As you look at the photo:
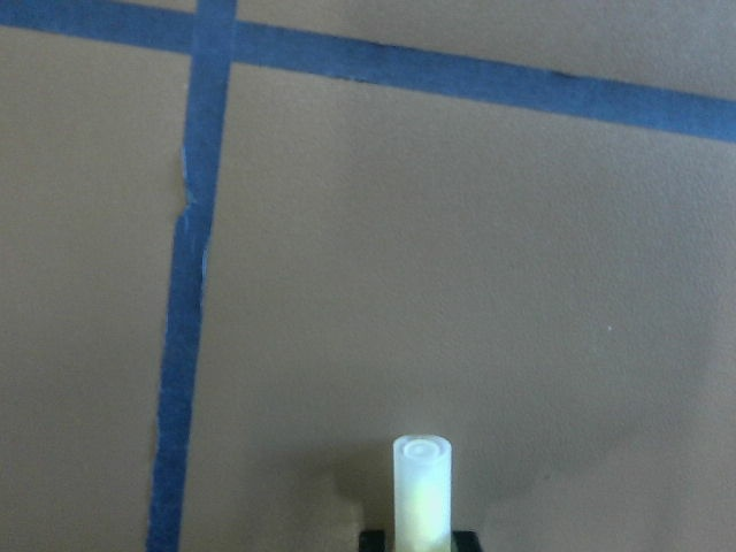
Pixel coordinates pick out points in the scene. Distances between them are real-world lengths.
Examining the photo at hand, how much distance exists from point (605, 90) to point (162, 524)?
6.91 inches

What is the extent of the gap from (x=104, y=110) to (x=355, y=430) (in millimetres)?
111

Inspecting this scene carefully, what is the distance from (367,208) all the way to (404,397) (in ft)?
0.179

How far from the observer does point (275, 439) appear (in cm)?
15.5

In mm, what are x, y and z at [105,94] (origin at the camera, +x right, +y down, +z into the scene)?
(-69, -47, 138)

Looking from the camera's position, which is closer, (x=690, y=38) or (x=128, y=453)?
(x=690, y=38)

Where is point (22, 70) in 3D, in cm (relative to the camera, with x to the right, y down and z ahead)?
(-9.0, -5.3, 13.7)

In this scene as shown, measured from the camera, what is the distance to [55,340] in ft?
0.493

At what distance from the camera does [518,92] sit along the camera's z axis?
136mm

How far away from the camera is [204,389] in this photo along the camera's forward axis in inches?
6.00

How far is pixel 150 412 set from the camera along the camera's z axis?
15.4 centimetres

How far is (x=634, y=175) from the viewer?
0.140 meters

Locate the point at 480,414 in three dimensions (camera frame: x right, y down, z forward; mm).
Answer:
(32, 40, 153)

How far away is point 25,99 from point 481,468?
16.1cm

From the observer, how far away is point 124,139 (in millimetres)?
140

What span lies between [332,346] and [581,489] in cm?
8.5

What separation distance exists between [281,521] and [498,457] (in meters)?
0.068

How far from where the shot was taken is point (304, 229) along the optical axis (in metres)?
0.144

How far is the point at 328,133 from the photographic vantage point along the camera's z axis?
5.47 inches
